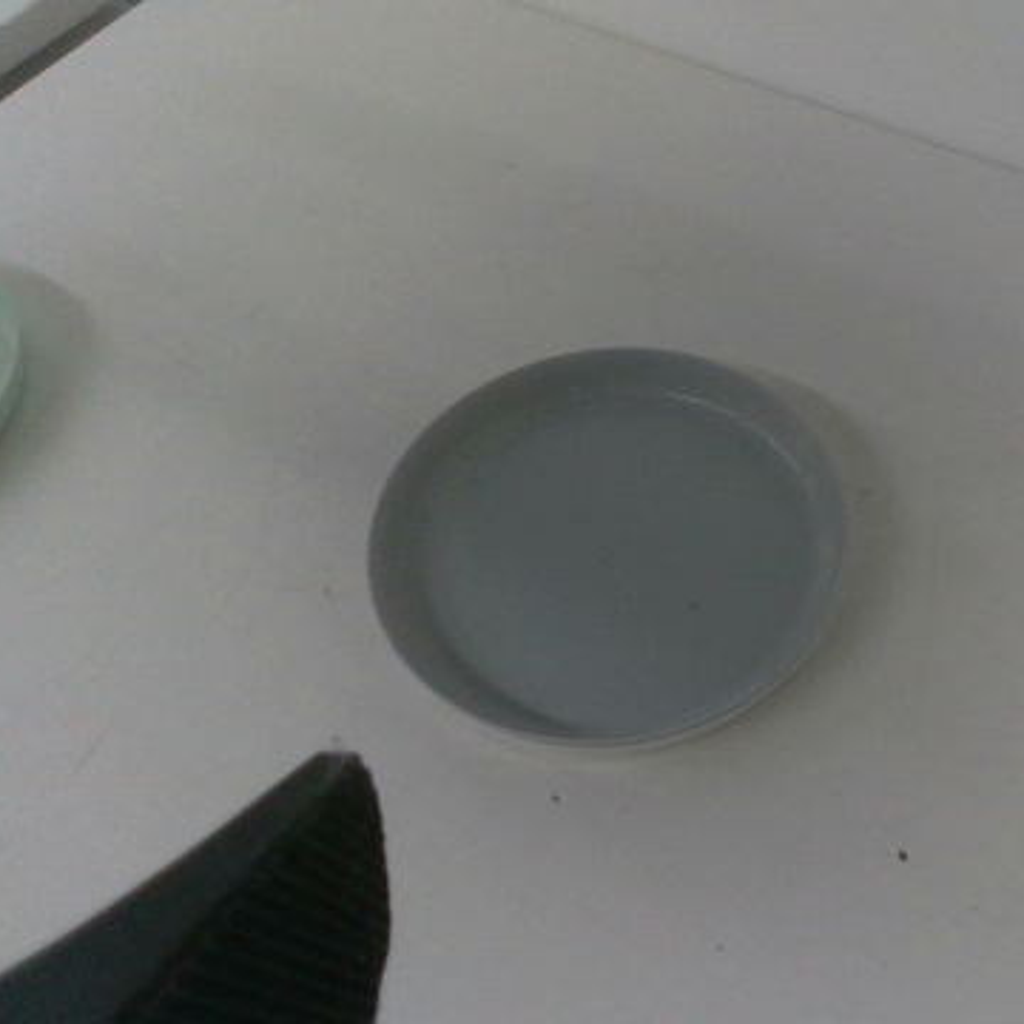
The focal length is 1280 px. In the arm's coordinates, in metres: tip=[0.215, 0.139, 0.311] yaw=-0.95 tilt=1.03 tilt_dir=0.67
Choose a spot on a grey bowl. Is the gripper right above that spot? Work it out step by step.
Grey bowl: pixel (612, 539)
Going straight down, the gripper lands: below the image
Offset right in the image ≈ -0.066 m
Offset up in the image ≈ 0.260 m
Image right, in the arm's axes = (cos(yaw), sin(yaw)) = (cos(-0.95), sin(-0.95)) = (0.582, -0.813)
Image up, in the arm's axes = (-sin(yaw), cos(yaw)) = (0.813, 0.582)
Move = offset right × image right + offset up × image up = -0.066 × (0.582, -0.813) + 0.260 × (0.813, 0.582) = (0.173, 0.205) m
Goal = tip + move = (0.215, 0.139) + (0.173, 0.205) = (0.388, 0.344) m
Length of the move = √(0.173² + 0.205²) = 0.268 m
Lined up (within 0.02 m)? 0.268 ≥ 0.02, so no
